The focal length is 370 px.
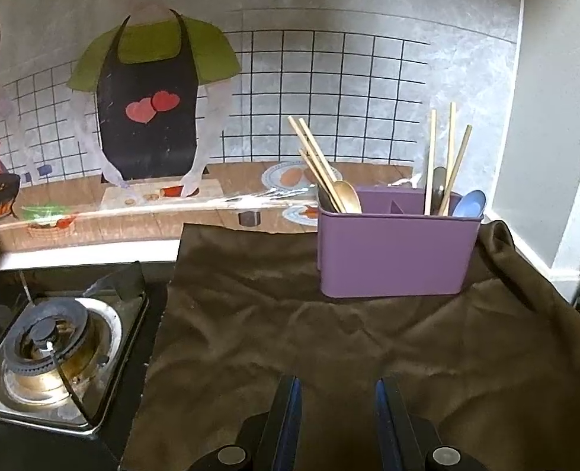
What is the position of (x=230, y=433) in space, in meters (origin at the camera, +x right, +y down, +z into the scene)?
(-0.052, 0.155, 0.257)

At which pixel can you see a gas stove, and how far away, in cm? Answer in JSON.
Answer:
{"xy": [44, 346], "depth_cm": 30.7}

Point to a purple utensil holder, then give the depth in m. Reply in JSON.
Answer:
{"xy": [397, 256], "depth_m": 0.389}

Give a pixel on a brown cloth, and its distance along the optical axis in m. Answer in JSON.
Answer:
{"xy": [381, 357], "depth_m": 0.330}

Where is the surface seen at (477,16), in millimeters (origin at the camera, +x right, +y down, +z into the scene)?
(253, -332, 410)

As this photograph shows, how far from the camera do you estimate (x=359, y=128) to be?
50.1 cm

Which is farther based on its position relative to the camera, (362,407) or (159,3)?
(159,3)

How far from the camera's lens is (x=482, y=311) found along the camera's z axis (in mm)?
383

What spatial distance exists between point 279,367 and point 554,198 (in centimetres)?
39.4

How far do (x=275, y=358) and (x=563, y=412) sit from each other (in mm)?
290

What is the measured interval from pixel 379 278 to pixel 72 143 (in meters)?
0.507

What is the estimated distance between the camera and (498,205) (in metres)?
0.521

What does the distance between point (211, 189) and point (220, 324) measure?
24.4cm

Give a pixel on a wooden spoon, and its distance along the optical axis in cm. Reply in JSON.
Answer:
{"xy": [347, 196], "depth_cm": 41.3}

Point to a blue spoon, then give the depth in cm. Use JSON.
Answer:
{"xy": [470, 202], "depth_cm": 38.9}

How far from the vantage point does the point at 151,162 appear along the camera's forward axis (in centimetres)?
52.2

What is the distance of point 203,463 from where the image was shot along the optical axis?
0.069 m

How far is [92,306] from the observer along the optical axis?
40.3 cm

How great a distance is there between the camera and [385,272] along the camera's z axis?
1.306ft

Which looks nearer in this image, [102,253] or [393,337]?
[393,337]

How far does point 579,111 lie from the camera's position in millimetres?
313

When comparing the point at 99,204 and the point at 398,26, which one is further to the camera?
the point at 99,204
